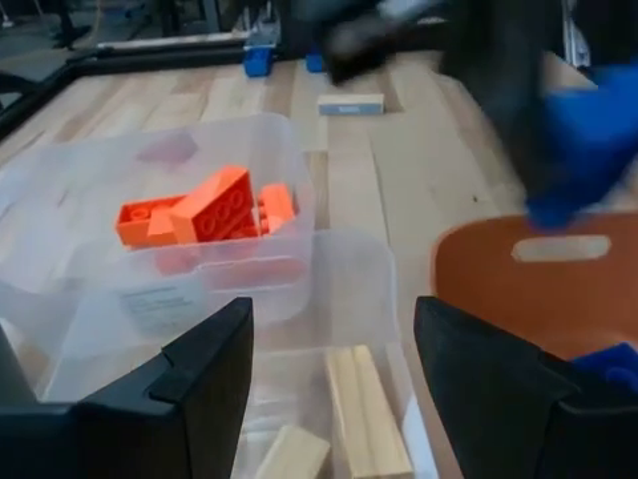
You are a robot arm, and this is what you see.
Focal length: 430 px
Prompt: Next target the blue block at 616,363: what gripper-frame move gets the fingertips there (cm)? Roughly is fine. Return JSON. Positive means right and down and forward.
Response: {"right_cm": 14, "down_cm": 7, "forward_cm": 7}

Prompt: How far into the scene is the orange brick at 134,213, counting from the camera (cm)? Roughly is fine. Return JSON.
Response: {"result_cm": 33}

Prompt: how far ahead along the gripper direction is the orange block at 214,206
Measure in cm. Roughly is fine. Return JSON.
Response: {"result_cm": 17}

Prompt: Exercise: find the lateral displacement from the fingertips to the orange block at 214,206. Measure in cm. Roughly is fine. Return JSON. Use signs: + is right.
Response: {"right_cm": -6}

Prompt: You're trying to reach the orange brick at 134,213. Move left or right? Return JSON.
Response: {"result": "left"}

